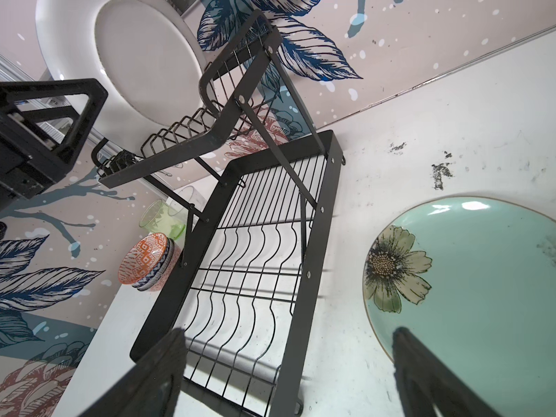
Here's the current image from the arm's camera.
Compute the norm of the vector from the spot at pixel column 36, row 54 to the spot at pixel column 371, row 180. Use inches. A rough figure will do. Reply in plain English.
A string stretched from the spot at pixel column 36, row 54 to the spot at pixel column 371, row 180 would measure 33 in.
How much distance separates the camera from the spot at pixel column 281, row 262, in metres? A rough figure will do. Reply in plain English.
Measured from the camera, the spot at pixel column 281, row 262 is 0.39 m away.
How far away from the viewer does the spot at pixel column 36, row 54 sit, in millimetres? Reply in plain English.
The spot at pixel column 36, row 54 has a depth from the camera of 606 mm.
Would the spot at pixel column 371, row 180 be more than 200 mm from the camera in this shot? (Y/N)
Y
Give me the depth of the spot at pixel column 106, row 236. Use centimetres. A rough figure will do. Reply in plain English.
The camera sees the spot at pixel column 106, row 236 at a depth of 76 cm.
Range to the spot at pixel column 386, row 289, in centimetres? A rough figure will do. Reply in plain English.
The spot at pixel column 386, row 289 lies at roughly 27 cm from the camera.
